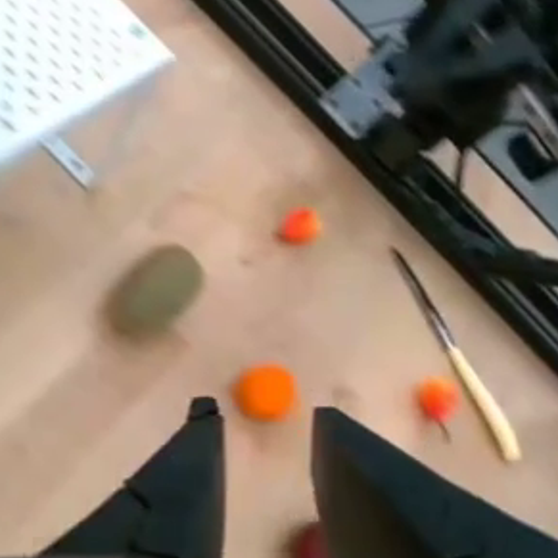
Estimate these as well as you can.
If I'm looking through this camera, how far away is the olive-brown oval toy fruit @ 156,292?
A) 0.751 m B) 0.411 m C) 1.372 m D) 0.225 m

B) 0.411 m

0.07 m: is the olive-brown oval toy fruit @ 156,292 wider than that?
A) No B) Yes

A) No

